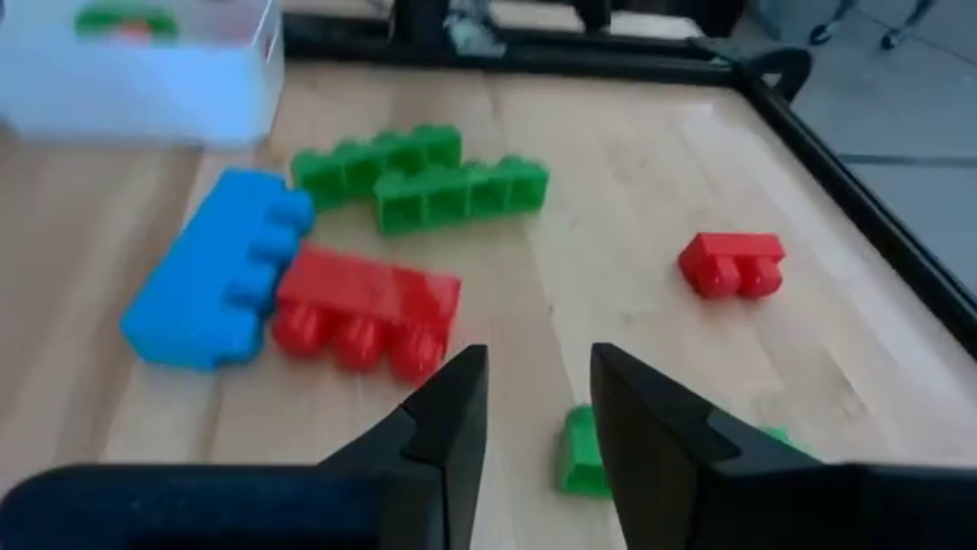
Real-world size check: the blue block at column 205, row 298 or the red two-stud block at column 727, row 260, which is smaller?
the red two-stud block
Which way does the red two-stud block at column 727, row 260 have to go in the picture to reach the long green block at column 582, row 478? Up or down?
down
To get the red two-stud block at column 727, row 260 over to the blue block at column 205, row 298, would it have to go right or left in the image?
left
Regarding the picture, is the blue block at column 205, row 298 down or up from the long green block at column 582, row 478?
up
